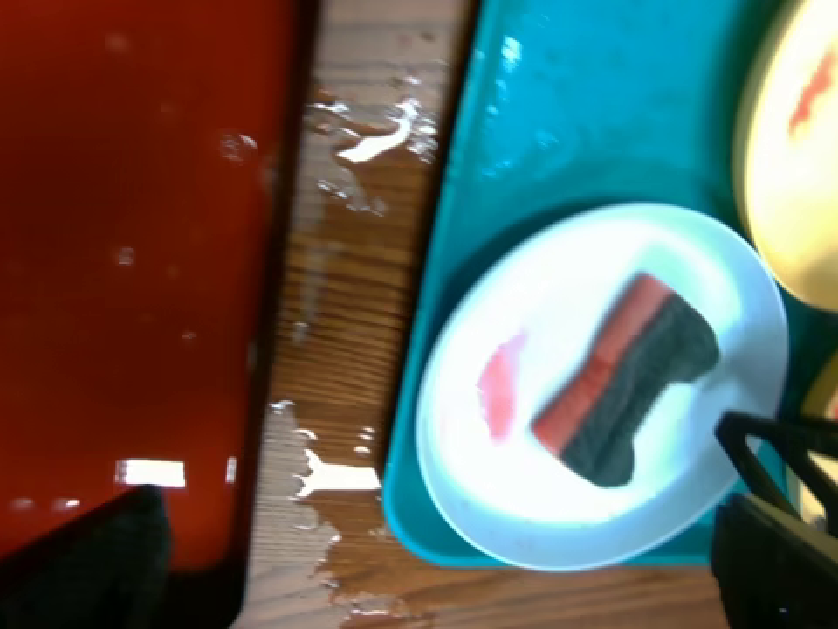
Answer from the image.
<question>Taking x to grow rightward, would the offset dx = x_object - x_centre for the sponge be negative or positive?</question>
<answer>positive</answer>
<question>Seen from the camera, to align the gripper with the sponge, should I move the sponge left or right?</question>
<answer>left</answer>
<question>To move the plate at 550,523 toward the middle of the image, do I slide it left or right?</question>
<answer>left</answer>
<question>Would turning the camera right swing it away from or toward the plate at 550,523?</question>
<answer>toward</answer>
